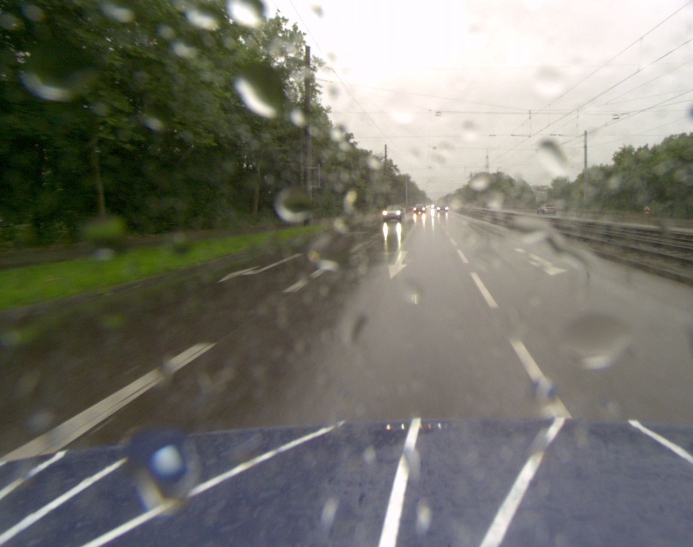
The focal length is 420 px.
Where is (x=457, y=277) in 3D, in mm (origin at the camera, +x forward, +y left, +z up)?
(9154, -2499, -86)

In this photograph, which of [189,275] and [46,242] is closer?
[189,275]

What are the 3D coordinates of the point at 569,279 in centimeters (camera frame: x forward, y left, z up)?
(827, -466, -16)

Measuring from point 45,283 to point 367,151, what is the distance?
192ft

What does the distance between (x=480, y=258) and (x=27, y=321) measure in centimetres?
962

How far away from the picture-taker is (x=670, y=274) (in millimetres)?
7751

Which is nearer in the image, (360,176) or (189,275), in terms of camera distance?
(189,275)

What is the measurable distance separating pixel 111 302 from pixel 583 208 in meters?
63.0

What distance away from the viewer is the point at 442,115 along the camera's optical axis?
31067mm

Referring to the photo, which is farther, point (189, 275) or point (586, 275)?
point (189, 275)

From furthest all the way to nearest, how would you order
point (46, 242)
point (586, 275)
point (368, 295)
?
point (46, 242) > point (586, 275) > point (368, 295)

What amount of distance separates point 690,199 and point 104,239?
145ft

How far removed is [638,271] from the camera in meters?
8.23

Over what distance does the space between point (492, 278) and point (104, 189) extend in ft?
62.6

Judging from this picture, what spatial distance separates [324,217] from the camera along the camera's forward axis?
140 feet

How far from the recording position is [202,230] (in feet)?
86.1

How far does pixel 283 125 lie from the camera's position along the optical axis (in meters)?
31.9

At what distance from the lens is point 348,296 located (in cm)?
806

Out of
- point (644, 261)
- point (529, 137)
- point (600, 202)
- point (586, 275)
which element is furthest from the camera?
point (600, 202)

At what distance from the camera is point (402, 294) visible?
7.70 metres

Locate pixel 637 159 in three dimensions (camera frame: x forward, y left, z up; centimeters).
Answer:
(4297, -3388, 1287)

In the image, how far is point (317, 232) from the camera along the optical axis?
23862 millimetres

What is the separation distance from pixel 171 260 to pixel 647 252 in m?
14.1
